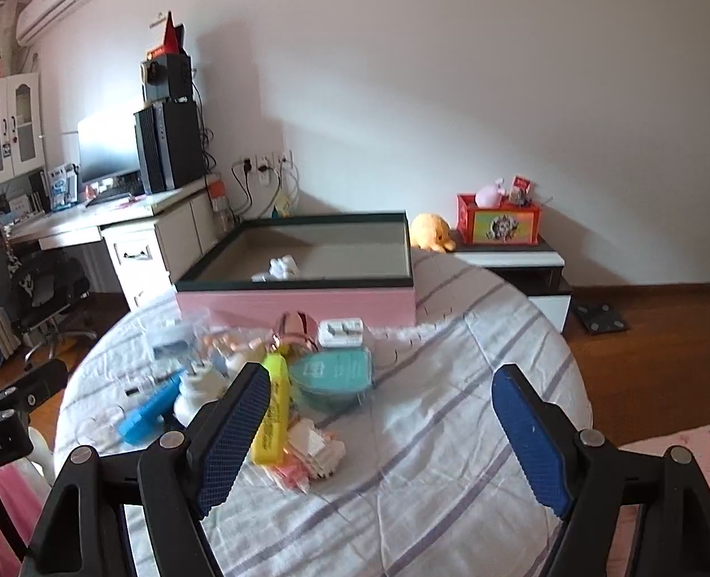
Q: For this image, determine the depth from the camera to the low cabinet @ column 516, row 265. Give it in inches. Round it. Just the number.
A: 47
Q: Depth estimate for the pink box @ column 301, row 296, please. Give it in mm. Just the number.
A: 364
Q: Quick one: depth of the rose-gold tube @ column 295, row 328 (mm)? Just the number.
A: 318
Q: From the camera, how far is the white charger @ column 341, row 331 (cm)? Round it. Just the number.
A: 30
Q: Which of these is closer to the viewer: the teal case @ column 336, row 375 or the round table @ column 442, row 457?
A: round table
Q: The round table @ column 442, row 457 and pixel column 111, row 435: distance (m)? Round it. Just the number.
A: 0.28
